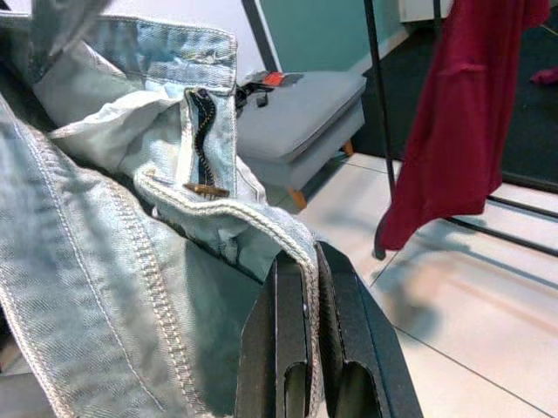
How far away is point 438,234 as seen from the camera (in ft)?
3.384

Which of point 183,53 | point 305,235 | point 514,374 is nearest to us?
point 305,235

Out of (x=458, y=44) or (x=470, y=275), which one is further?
(x=470, y=275)

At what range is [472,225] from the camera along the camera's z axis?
1004 mm

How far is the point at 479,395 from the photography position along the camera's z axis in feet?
2.429

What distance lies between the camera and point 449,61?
0.540 m

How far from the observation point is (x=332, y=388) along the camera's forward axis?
0.070 m

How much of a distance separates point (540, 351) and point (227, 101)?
0.914 m

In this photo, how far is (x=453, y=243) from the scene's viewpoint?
997 millimetres

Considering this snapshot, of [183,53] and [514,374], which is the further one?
[514,374]

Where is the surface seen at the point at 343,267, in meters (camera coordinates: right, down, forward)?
(0.016, 0.015, 0.085)

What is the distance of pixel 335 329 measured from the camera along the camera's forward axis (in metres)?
0.074

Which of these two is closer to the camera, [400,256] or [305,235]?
[305,235]

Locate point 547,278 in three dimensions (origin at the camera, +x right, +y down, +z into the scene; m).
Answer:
(0.653, 0.179, 0.856)

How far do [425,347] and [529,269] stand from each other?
0.333 metres

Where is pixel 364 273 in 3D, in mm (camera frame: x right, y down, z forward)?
(248, 200, 1017)

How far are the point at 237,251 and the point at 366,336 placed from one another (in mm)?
53

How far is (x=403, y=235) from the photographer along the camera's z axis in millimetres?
764

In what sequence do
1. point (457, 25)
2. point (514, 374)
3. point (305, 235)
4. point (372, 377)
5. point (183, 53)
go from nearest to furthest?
1. point (372, 377)
2. point (305, 235)
3. point (183, 53)
4. point (457, 25)
5. point (514, 374)

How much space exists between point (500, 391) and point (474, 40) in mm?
691

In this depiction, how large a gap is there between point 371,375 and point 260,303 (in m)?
0.027

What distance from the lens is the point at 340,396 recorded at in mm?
69

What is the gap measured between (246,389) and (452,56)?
60.2cm
